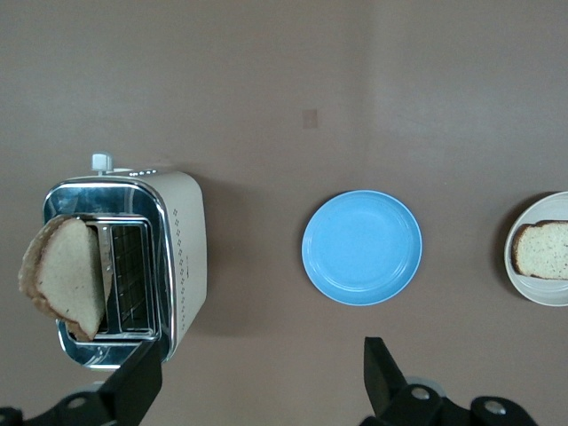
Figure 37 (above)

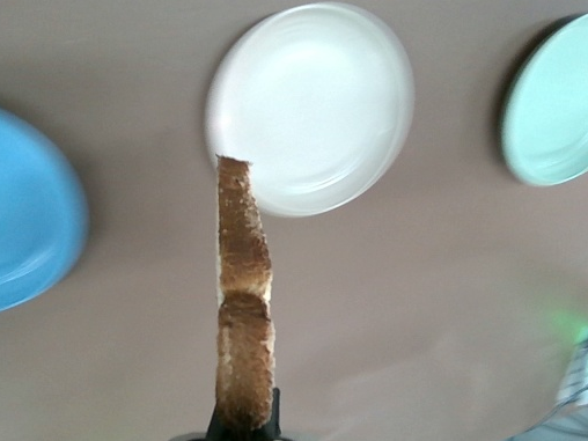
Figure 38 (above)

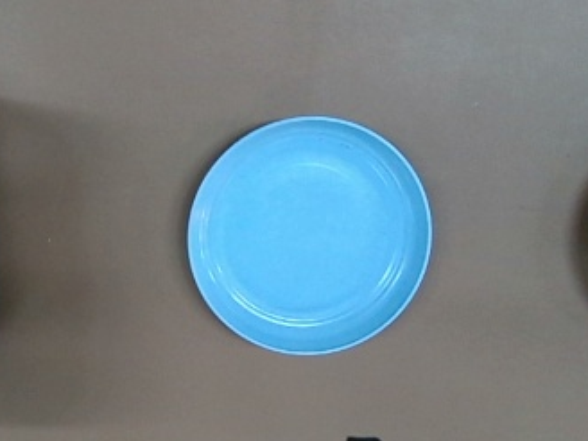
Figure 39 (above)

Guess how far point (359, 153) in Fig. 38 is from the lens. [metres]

0.480 meters

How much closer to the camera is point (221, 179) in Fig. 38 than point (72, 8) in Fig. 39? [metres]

0.349 meters

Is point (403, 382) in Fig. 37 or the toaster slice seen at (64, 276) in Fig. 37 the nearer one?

point (403, 382) in Fig. 37

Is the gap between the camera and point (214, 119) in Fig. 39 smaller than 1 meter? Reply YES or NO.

YES

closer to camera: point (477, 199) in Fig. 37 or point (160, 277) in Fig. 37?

point (160, 277) in Fig. 37

